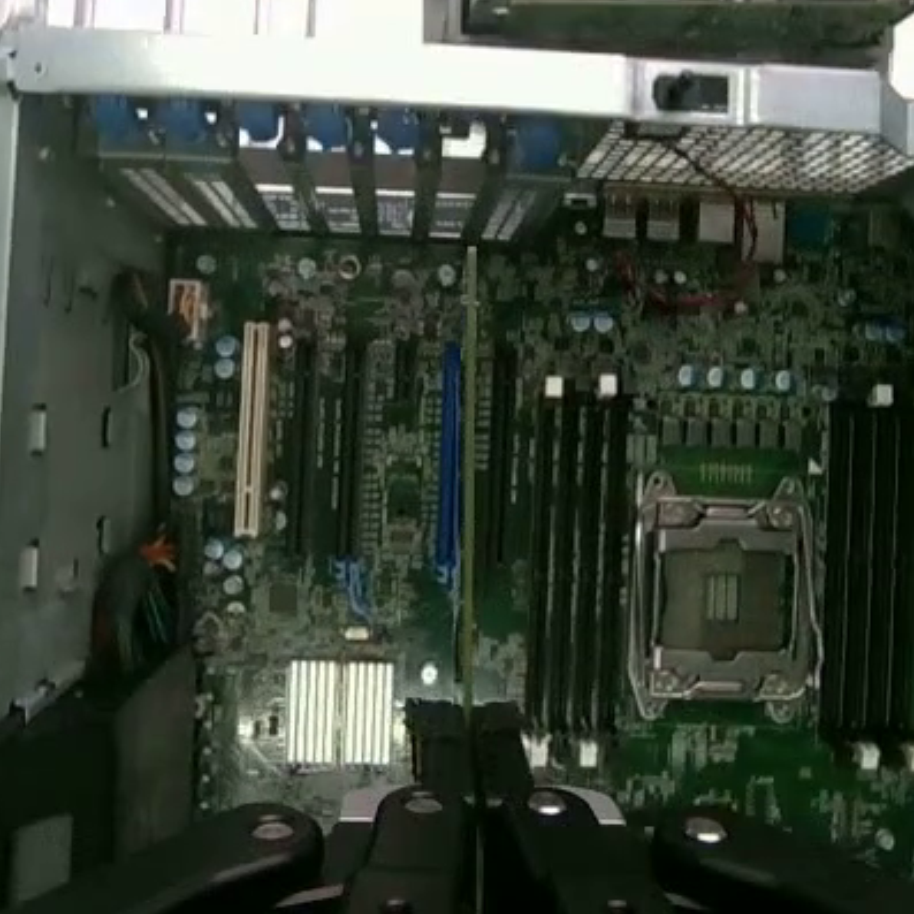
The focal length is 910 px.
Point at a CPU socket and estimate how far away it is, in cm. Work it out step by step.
Position in the image: (724, 620)
Edges: (725, 498), (725, 698)
Size in pixels = 698 - 498 = 200 px
True size ≈ 8.3 cm
Depth = focal length * true size / size in pixels = 910 * 8.3 / 200 = 37.8 cm
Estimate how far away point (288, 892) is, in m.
0.10
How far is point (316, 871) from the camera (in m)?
0.10
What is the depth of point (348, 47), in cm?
22.9
